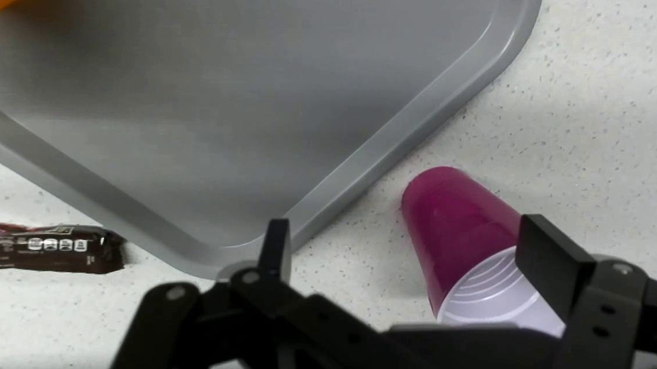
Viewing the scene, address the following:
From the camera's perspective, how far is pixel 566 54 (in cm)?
28.8

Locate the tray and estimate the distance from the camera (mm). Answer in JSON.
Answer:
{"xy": [228, 92], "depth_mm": 262}

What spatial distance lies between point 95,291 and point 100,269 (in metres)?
0.047

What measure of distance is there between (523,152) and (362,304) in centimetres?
18.3

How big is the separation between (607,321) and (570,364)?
0.019 metres

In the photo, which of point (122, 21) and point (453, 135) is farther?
point (453, 135)

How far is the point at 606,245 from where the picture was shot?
0.381 m

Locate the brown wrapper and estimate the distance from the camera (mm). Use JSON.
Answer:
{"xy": [48, 249], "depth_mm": 272}

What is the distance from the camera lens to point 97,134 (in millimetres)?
263

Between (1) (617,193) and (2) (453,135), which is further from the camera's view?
(1) (617,193)

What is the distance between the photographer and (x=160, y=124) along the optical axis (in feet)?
0.871

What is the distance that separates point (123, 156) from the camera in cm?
27.2

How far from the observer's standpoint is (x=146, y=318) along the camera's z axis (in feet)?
0.314

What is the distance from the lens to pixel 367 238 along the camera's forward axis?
339 mm

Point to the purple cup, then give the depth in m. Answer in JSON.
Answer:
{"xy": [462, 234], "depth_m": 0.239}

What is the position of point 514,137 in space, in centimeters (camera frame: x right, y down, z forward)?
(13.7, -3.5, 31.3)

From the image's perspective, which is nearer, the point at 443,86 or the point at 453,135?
the point at 443,86

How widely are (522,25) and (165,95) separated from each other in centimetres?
22.0

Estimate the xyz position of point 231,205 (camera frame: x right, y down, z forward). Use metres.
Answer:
(-0.070, 0.015, 0.302)

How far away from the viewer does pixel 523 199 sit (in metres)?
0.343
